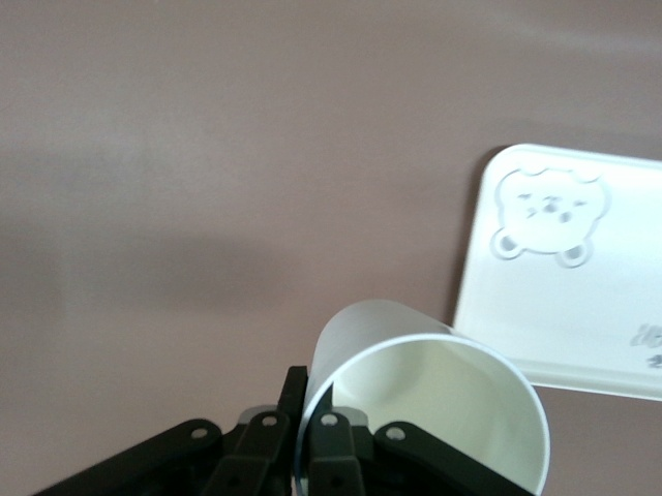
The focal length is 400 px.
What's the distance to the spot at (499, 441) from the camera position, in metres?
It's about 0.144 m away.
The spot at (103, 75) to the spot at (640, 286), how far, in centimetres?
About 52.8 cm apart.
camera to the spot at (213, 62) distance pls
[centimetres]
34.6 cm.
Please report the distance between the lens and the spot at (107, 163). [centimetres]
Looks like 36.4 cm.
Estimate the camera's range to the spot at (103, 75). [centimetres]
Depth: 35.0 cm.
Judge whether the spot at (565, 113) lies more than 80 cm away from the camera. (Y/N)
N
